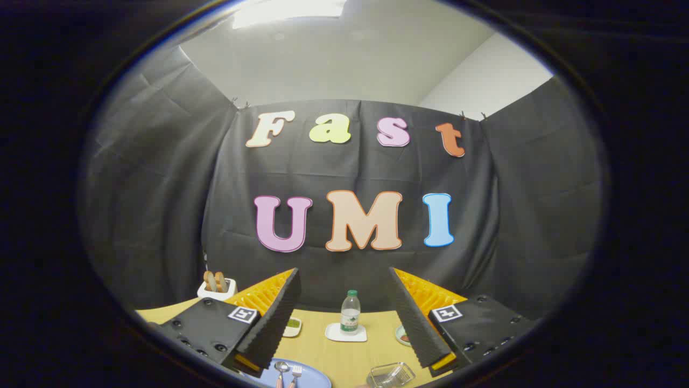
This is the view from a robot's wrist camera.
<question>nearer the camera? the small dish at (293, 326) or the point at (442, 134)
[1] the point at (442, 134)
[2] the small dish at (293, 326)</question>
<answer>[2] the small dish at (293, 326)</answer>
<question>What distance is there between the small dish at (293, 326) and the white toaster at (216, 287)?
[1] 5.5cm
[2] 17.4cm
[3] 31.0cm
[4] 9.8cm</question>
<answer>[3] 31.0cm</answer>
<question>Does the camera see the point at (423, 78) at a greater distance than the white toaster at (216, 287)?
[1] Yes
[2] No</question>
<answer>[1] Yes</answer>
<question>the depth at the point at (233, 113)?
[1] 102.5cm
[2] 54.3cm</question>
<answer>[1] 102.5cm</answer>
<question>Can you tell me which is farther away, the point at (412, 212) or the point at (244, 115)?
[1] the point at (412, 212)
[2] the point at (244, 115)</question>
<answer>[2] the point at (244, 115)</answer>
<question>What's the distance from my viewpoint to the point at (442, 153)?
[1] 89.6cm
[2] 184.7cm</question>
<answer>[1] 89.6cm</answer>
<question>Give an estimate of the distance between the point at (244, 115) and the point at (412, 212).
[1] 242.4cm
[2] 131.8cm</question>
<answer>[2] 131.8cm</answer>
<question>How far off is the point at (233, 113) from the point at (442, 134)?
[1] 320.9cm
[2] 156.3cm</question>
<answer>[2] 156.3cm</answer>
